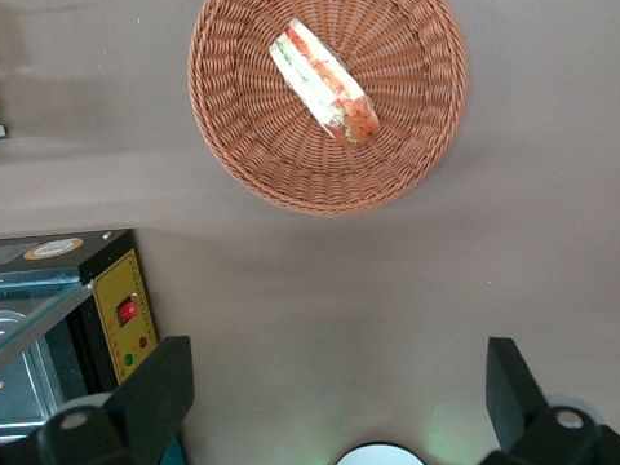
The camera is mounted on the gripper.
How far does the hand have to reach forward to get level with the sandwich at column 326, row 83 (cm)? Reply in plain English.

The forward distance from the fingertips along the gripper's axis to the sandwich at column 326, row 83 is 33.2 centimetres.

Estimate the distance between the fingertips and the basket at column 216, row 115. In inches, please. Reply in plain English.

Measured from the fingertips, the basket at column 216, row 115 is 17.3 inches away.

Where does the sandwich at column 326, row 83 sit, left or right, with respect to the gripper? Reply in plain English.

Relative to the gripper, the sandwich at column 326, row 83 is on the left.

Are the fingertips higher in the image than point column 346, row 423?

Yes.

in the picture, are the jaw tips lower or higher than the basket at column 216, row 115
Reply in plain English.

The jaw tips are lower in the picture.

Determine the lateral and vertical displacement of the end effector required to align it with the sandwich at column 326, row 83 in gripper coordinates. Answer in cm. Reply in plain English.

The in-plane displacement from the gripper axis to the sandwich at column 326, row 83 amounts to 3.8 centimetres to the left and 9.5 centimetres up.

